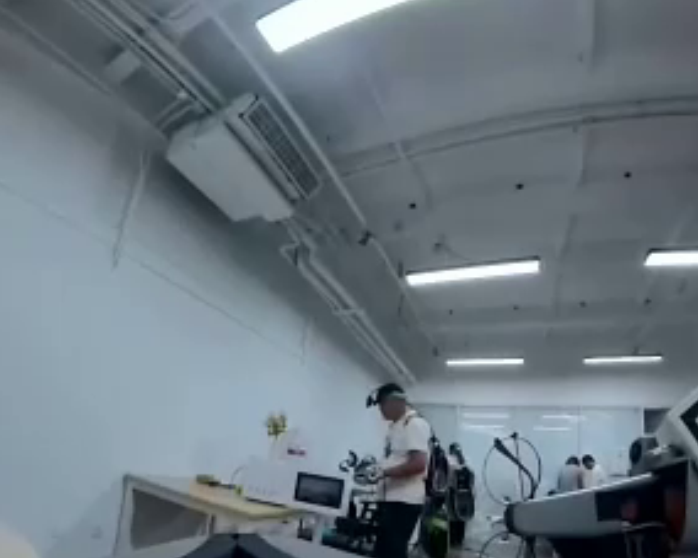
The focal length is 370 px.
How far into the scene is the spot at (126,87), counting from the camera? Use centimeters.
218.2
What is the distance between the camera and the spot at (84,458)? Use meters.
1.558
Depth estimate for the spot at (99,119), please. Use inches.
79.7
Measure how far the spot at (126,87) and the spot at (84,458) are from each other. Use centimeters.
249.8
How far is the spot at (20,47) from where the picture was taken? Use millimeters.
1503
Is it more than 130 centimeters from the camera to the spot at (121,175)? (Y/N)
Y
